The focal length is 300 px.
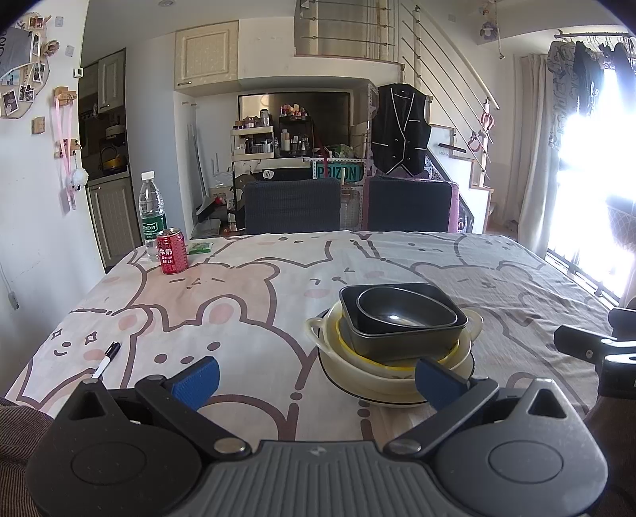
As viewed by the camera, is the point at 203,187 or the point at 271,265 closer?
the point at 271,265

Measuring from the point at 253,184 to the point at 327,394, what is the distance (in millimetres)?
939

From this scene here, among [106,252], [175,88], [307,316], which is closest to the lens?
[307,316]

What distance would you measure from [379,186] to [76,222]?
131.2cm

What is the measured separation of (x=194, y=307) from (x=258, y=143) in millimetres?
1990

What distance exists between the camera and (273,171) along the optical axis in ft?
7.03

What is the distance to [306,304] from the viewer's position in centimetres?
50.8

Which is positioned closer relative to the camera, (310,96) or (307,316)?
(307,316)

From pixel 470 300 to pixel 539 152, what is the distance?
282.6 centimetres

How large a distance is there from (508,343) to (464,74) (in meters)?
2.49

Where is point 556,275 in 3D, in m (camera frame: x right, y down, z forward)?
(0.645, -0.040, 0.608)

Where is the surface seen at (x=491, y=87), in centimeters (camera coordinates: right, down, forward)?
(181.2, -211.1, 214.4)

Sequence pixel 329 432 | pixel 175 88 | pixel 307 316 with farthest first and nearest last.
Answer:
pixel 175 88, pixel 307 316, pixel 329 432

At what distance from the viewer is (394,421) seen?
0.969 feet

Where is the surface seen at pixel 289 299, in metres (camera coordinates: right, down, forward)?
(-0.048, 0.016, 0.523)

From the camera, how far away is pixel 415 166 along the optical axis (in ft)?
6.73

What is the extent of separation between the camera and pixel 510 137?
2401mm

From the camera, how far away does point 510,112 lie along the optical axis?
89.25 inches

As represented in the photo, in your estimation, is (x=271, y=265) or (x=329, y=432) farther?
(x=271, y=265)

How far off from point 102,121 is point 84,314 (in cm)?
249.7

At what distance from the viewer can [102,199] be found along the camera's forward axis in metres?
1.96

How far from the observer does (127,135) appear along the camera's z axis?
5.696ft

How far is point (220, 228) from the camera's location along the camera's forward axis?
241.1 cm
